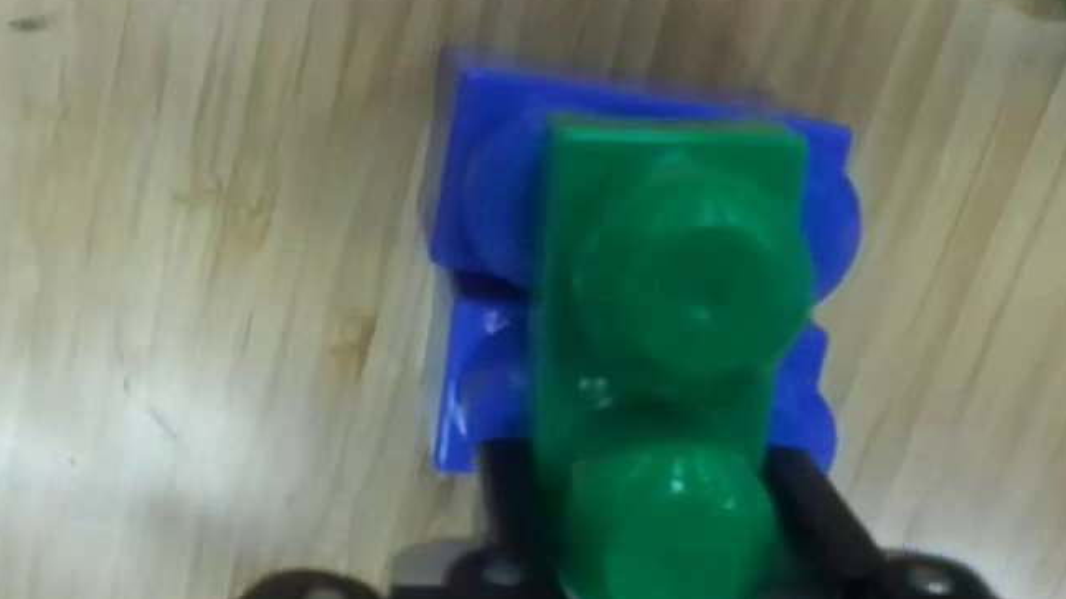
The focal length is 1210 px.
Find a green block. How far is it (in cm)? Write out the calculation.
Location: (677, 373)
Opposite edges: (532, 374), (776, 383)
Apparent size = √((776 - 532)² + (383 - 374)²) = 244 px
Actual size ≈ 3.0 cm
Depth = focal length · actual size / apparent size = 1210 · 3.0 / 244 = 14.9 cm
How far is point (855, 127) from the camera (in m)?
0.228
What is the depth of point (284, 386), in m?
0.239
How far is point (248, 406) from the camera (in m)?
0.240
